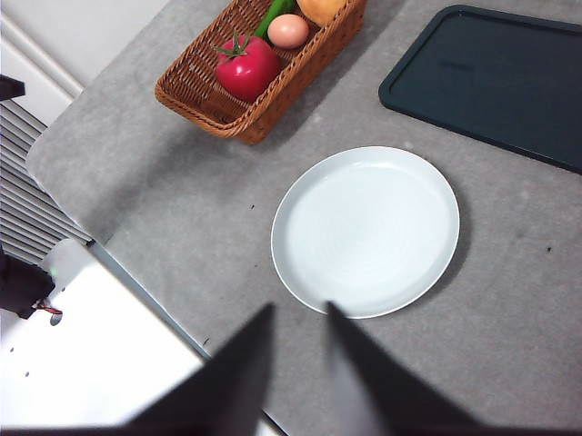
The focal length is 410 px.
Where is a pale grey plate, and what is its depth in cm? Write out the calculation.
Location: (364, 228)
Edges: (271, 232), (458, 232)
Span in the image = 458 - 271 = 187 px
True span ≈ 18.5 cm
Depth = focal length * true span / span in the image = 410 * 18.5 / 187 = 40.6 cm
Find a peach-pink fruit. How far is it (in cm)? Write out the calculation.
Location: (288, 30)
Edges: (267, 31), (309, 31)
Span in the image = 309 - 267 = 42 px
True span ≈ 5.7 cm
Depth = focal length * true span / span in the image = 410 * 5.7 / 42 = 55.6 cm
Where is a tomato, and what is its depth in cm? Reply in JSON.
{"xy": [247, 66], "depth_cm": 49.1}
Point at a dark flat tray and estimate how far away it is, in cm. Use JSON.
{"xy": [491, 76], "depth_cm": 44.1}
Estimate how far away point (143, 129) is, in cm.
64.2
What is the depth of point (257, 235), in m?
0.464
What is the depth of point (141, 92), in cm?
69.4
